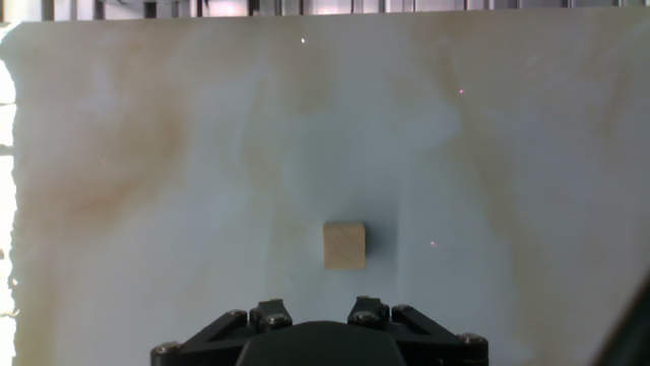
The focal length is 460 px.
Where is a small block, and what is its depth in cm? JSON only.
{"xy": [343, 234], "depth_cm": 33.0}
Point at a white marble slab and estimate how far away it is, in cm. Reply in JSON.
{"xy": [443, 126], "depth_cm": 35.7}
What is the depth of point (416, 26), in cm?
35.5
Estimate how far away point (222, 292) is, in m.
0.36
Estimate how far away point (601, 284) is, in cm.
35.9
